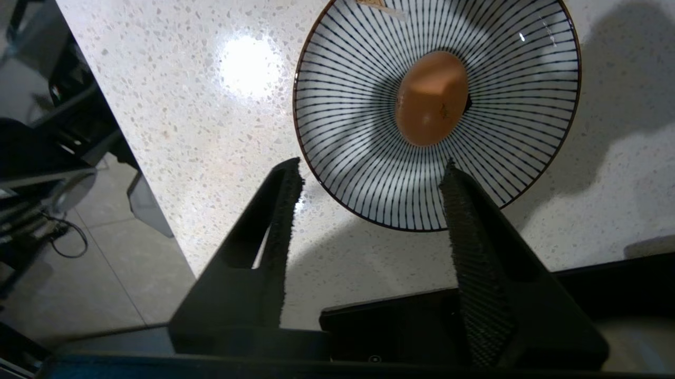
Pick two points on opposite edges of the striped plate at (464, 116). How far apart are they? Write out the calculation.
Actual span ≈ 18.7 cm
Edges: (293, 116), (574, 116)
Span in pixels = 574 - 293 = 281 px
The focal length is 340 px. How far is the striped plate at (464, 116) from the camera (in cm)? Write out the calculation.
Depth = focal length * actual span / span in pixels = 340 * 18.7 / 281 = 22.6 cm
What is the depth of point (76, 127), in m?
0.772
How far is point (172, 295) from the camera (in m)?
1.309
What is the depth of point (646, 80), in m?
0.245
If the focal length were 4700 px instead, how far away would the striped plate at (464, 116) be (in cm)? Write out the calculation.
Depth = focal length * actual span / span in pixels = 4700 * 18.7 / 281 = 312.8 cm
